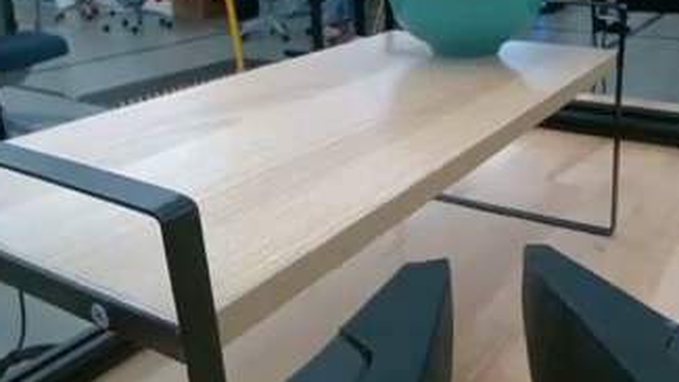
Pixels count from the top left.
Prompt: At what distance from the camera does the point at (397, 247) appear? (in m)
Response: I'd estimate 0.556 meters.

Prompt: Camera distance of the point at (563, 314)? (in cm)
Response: About 8.1 centimeters from the camera.

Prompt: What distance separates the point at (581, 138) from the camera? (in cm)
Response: Roughly 78.9 centimeters from the viewpoint.

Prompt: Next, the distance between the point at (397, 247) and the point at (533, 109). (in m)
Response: Around 0.210 meters, point to point.

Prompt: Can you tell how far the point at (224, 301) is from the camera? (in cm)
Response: Looks like 21.2 centimeters.

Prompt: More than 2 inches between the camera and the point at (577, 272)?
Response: Yes

